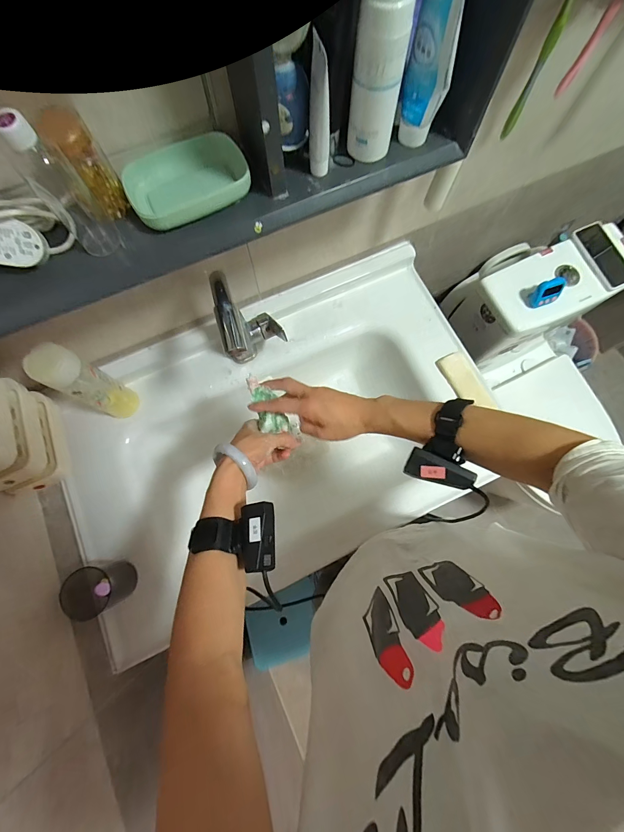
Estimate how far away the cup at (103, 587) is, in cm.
52.6
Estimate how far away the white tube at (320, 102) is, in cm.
32.9
